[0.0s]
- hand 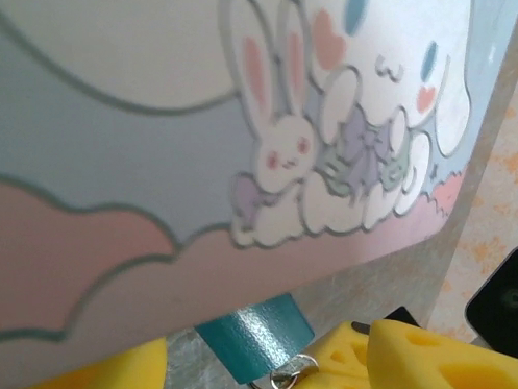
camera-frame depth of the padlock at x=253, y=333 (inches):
3.8
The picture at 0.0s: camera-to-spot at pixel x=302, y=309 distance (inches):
9.9
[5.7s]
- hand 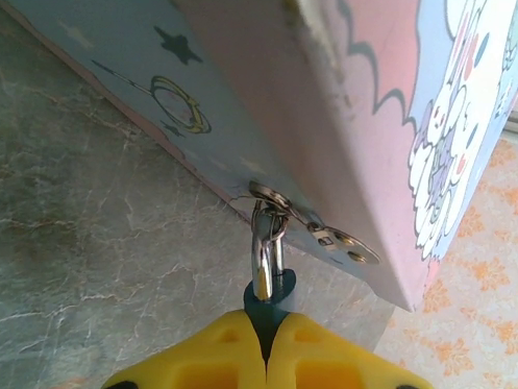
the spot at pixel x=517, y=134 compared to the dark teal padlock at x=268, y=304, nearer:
dark teal padlock at x=268, y=304
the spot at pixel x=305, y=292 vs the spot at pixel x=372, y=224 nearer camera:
spot at pixel x=372, y=224
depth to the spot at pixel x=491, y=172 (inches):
28.1
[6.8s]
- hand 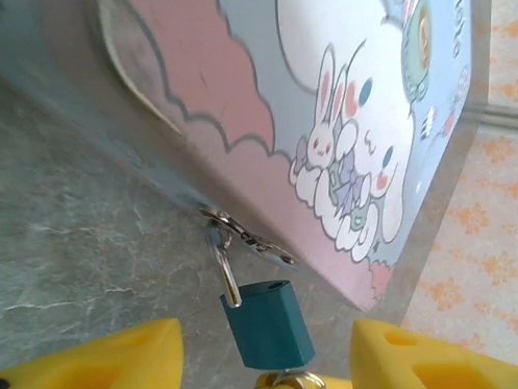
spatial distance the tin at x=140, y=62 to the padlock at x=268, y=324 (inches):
3.5
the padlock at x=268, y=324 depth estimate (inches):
4.8
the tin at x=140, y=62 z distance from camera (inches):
2.1
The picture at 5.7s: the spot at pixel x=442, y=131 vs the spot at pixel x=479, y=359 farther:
spot at pixel x=479, y=359
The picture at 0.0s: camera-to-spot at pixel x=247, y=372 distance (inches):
4.0
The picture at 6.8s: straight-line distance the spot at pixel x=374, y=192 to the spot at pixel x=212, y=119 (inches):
3.3
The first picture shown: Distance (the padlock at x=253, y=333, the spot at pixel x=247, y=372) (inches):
0.5
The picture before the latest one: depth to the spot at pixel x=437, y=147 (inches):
3.5
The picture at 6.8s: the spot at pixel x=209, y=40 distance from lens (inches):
2.4
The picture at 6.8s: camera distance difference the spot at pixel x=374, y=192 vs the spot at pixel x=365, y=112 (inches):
1.0
